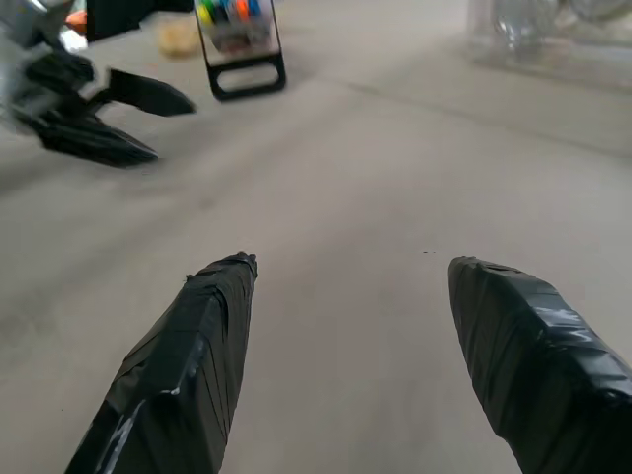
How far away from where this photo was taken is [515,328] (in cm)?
6.6

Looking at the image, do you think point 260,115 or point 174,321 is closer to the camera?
point 174,321

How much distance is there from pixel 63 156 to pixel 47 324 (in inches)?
7.60

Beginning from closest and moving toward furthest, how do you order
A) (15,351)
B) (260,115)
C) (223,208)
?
(15,351)
(223,208)
(260,115)

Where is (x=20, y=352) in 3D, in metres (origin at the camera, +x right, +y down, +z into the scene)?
(-0.144, 0.056, 0.187)

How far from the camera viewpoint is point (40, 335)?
0.193 meters

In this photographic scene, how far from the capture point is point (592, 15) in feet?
0.973

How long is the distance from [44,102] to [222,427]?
319 millimetres

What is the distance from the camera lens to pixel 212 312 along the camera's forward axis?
0.068m

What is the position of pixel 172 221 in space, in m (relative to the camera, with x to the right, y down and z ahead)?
(-0.089, -0.011, 0.245)

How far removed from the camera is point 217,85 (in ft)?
1.222

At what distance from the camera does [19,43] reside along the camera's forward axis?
27.3cm

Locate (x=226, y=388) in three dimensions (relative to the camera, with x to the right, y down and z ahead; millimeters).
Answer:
(-16, 28, 71)

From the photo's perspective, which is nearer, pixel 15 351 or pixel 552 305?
pixel 552 305

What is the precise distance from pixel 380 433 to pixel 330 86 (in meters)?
0.342

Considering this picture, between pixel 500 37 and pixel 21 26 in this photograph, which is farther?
pixel 500 37

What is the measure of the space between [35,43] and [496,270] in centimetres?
34.6

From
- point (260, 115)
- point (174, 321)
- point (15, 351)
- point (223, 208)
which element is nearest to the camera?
point (174, 321)

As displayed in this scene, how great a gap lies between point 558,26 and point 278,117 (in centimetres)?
24.4

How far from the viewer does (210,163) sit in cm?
28.9

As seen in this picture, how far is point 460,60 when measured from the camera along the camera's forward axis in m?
0.373

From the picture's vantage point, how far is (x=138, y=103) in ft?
1.009

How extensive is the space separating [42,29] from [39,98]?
0.159 feet
